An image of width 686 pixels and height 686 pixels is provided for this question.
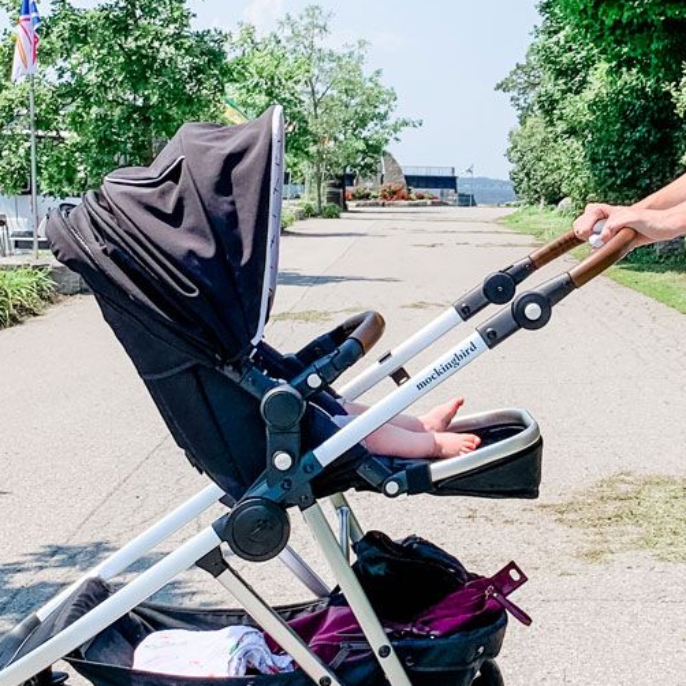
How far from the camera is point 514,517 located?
6312 mm

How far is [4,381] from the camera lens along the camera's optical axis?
11097 mm

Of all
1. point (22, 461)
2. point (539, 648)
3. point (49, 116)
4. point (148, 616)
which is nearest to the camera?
point (148, 616)

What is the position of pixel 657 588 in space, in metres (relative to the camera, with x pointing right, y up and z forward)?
(1.21, -0.94, 5.02)

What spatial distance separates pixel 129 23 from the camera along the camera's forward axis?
20.6 m

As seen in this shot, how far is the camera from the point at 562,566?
541 cm

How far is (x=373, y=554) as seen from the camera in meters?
3.33

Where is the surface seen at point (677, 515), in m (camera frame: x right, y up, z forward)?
(1.57, -0.82, 6.14)

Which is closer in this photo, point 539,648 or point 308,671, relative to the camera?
point 308,671

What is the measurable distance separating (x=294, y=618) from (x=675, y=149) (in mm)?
23988

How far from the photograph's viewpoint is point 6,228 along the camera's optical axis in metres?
18.7

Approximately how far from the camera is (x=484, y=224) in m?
51.2

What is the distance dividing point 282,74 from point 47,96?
11516 mm

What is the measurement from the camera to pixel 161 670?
3078 mm

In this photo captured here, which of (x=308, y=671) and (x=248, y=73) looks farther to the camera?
(x=248, y=73)

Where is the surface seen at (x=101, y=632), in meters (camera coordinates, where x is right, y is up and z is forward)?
(-0.56, -0.67, 3.17)

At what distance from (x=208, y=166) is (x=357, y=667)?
1.18 metres

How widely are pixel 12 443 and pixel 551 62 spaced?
87.0ft

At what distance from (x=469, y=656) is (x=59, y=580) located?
2858mm

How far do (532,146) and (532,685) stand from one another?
60.9 m

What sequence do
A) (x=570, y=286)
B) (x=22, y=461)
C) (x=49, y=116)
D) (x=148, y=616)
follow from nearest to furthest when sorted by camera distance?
(x=570, y=286), (x=148, y=616), (x=22, y=461), (x=49, y=116)

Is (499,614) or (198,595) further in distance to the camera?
(198,595)

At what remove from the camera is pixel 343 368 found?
3106mm
